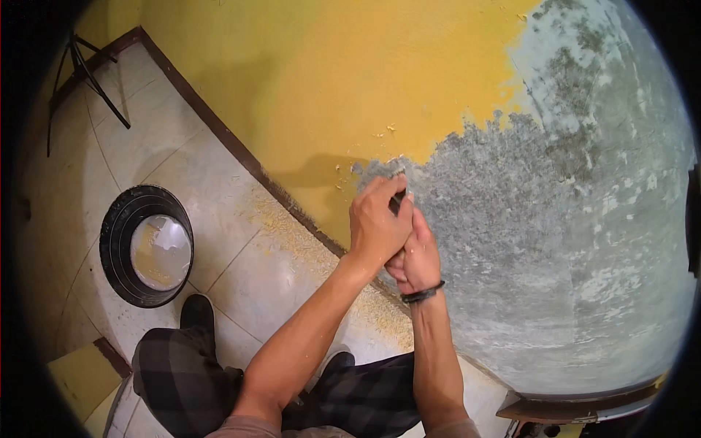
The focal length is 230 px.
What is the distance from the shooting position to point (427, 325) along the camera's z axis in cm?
28.9

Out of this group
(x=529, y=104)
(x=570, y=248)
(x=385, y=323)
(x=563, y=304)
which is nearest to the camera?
(x=529, y=104)

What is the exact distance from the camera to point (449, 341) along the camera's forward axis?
279mm

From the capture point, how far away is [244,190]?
2.033 ft

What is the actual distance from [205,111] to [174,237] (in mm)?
1053

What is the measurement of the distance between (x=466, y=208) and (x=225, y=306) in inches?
24.79

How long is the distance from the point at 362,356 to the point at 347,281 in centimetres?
59.4

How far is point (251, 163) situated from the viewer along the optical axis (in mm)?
604

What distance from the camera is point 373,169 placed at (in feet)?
1.244

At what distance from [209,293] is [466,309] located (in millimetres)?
730

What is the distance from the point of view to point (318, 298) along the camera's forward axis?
26.7 cm

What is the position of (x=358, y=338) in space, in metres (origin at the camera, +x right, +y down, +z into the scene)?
(-0.005, 0.414, 0.708)

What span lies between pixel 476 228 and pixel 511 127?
7.49 inches

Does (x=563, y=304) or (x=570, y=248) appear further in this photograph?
(x=563, y=304)

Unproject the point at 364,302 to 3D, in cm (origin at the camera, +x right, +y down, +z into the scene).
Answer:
(1.7, 28.5, 74.9)

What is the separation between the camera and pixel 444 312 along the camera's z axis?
0.927 feet

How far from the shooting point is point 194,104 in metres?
0.549

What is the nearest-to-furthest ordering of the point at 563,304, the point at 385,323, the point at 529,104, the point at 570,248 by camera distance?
the point at 529,104 → the point at 570,248 → the point at 563,304 → the point at 385,323

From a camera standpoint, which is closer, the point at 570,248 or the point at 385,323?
the point at 570,248

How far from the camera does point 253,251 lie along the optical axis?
602 mm

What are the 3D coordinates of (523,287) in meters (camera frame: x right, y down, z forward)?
(0.349, 0.143, 0.369)

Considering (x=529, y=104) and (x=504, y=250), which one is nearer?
(x=529, y=104)

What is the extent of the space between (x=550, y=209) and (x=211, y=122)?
903mm
